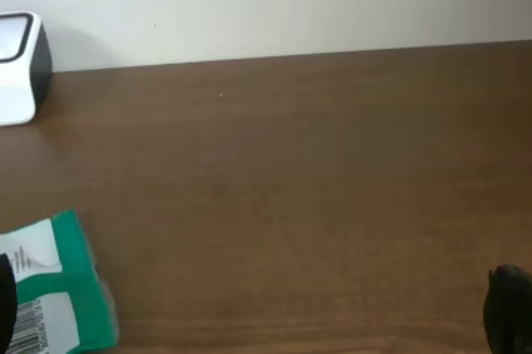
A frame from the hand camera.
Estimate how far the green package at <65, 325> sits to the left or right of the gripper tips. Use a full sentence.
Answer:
The side-to-side move that centers the gripper on the green package at <65, 325> is 98 millimetres to the left.
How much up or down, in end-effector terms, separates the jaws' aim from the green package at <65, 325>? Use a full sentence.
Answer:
Viewed through the wrist-mounted camera, the green package at <65, 325> is displaced vertically from the gripper's boresight by 151 millimetres down.
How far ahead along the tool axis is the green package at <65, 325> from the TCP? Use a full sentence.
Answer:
The fingertips would draw level with the green package at <65, 325> after a forward move of 125 millimetres.
